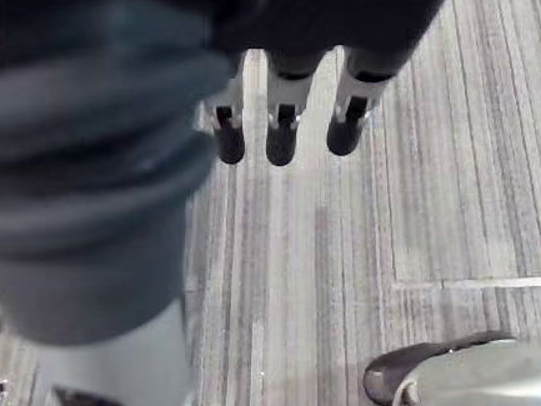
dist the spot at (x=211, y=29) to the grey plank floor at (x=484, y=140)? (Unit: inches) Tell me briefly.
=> Somewhere around 22.1 in.
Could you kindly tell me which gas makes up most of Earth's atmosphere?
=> Nitrogen makes up most of Earth's atmosphere, at about 78 percent.
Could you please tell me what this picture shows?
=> It is a downward view from a robot's wrist camera, showing three dark-tipped robot fingers above a grey striped floor, with part of a shoe near the lower right.
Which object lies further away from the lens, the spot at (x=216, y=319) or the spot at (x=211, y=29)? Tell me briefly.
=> Farther: the spot at (x=216, y=319)
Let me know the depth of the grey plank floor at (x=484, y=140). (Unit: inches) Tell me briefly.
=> That's 20.5 in.
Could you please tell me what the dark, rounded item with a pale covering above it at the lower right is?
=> It appears to be the toe of a shoe, with a light trouser leg partly covering it.
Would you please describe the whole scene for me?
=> The camera looks down at a floor patterned with grey and whitish streaks, with a pale seam on the right. Robot fingers with black tips reach in from the top, and a blurry, ridged, dark blue-grey part fills much of the left side. Someone's foot seems to be at the lower right.
